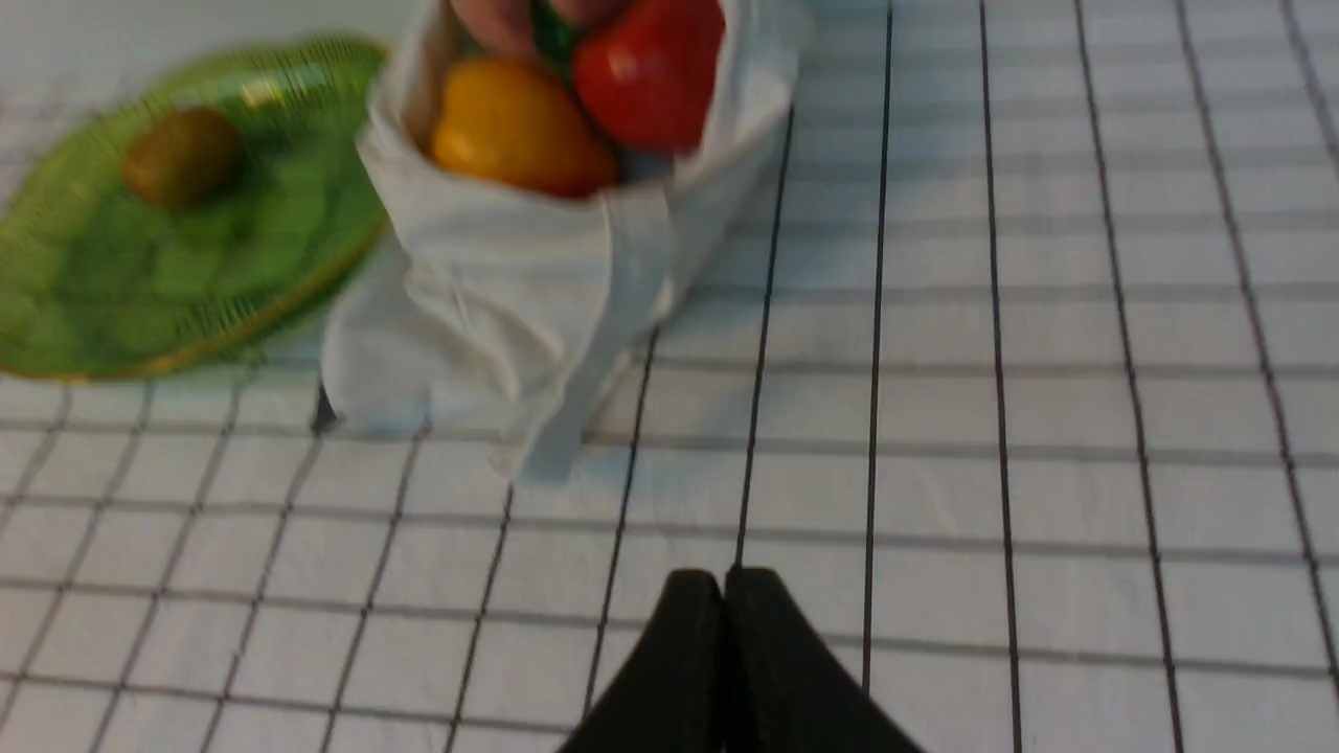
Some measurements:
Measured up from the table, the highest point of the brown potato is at four centimetres.
